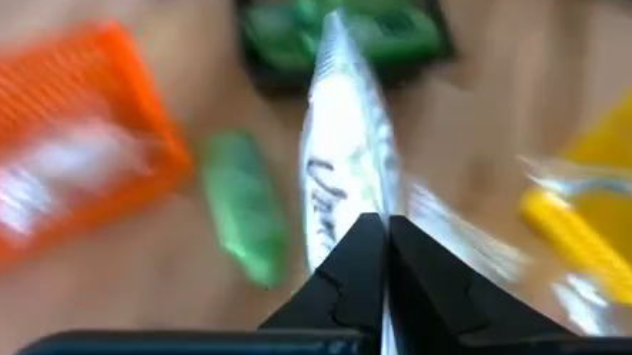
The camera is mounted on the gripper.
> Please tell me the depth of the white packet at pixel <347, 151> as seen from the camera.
It's about 13.6 centimetres away.
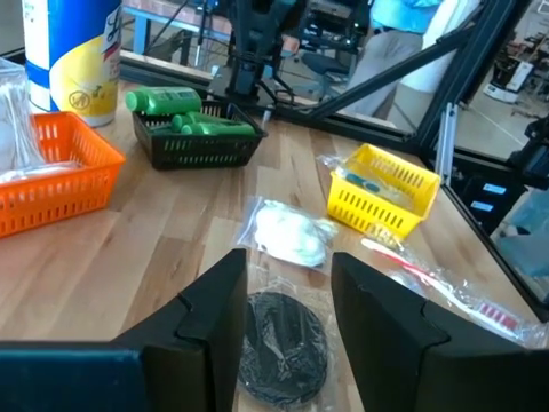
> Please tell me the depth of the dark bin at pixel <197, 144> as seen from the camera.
It's about 43.3 centimetres away.
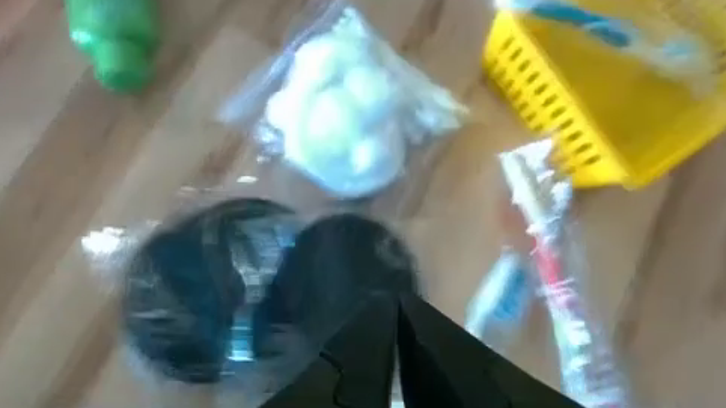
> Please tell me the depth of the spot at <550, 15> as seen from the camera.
It's about 24.0 centimetres away.
